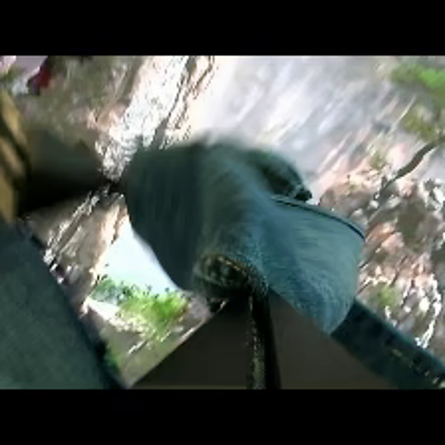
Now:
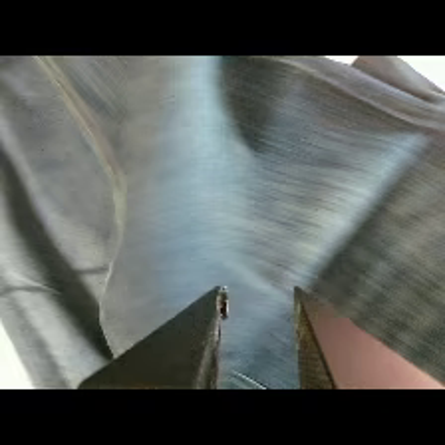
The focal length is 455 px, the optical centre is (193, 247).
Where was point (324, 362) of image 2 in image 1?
on the gripper
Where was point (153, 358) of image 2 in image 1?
on the gripper
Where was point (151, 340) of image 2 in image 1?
on the gripper
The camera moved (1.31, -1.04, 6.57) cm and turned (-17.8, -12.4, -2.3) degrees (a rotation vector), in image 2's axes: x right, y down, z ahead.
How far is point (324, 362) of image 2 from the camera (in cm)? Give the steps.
Match in image 1: it moves with the camera, so can't triangulate
Depth ~ 12.1 cm
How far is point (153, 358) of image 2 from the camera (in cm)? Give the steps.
Match in image 1: it moves with the camera, so can't triangulate
Depth ~ 10.9 cm
